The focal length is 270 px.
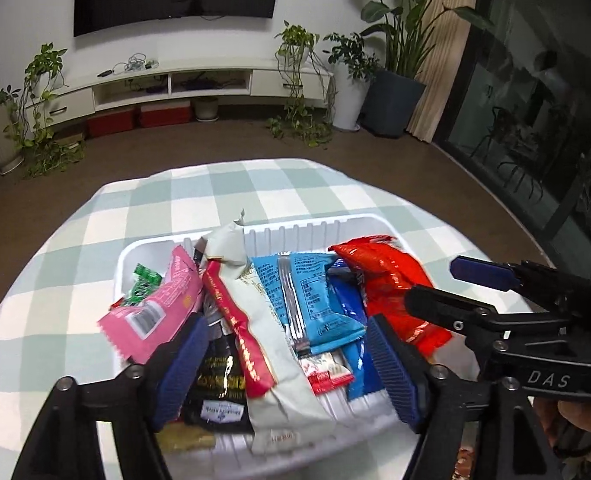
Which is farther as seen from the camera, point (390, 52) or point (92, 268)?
point (390, 52)

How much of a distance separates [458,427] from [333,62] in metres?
2.04

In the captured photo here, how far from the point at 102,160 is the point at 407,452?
167.8cm

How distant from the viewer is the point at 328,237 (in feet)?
0.92

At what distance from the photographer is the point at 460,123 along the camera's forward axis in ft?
6.99

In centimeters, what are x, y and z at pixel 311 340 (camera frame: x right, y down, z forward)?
(1.1, 6.7, 16.9)

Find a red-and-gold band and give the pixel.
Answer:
(253, 355)

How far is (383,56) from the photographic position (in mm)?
1725

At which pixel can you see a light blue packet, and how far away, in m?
(308, 300), 0.183 m

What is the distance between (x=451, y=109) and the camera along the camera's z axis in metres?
2.02

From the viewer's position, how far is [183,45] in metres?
1.33

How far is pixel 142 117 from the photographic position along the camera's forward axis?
1.43 metres

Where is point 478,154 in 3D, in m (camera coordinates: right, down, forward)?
(1.880, -0.895, 2.160)

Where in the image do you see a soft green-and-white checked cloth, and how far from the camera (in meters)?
(191, 196), 0.311 meters

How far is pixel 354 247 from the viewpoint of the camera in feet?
0.67

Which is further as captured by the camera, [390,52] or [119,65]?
[390,52]

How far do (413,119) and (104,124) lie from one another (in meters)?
2.55

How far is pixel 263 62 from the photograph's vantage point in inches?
57.78

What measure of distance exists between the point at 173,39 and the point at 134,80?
386mm

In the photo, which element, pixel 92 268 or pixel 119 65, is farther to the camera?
pixel 119 65

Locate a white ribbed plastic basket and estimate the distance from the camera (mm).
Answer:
[321, 230], 273 mm
